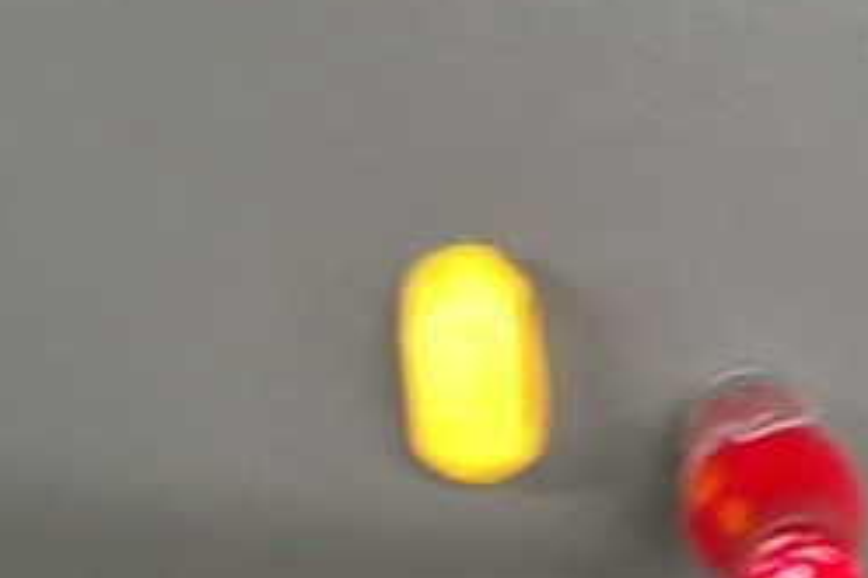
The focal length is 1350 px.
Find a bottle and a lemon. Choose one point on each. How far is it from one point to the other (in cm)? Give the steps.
Bottle: pixel (775, 506), depth ≈ 34.3 cm
Lemon: pixel (474, 362), depth ≈ 43.0 cm
Offset in the image plane ≈ 9.4 cm
Depth offset = 43.0 − 34.3 = 8.7 cm
Distance = √(offset in the image plane² + depth offset²) = √(9.4² + 8.7²) = 12.8 cm
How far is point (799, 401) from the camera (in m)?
0.48
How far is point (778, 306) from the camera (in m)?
0.48
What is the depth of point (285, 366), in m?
0.48
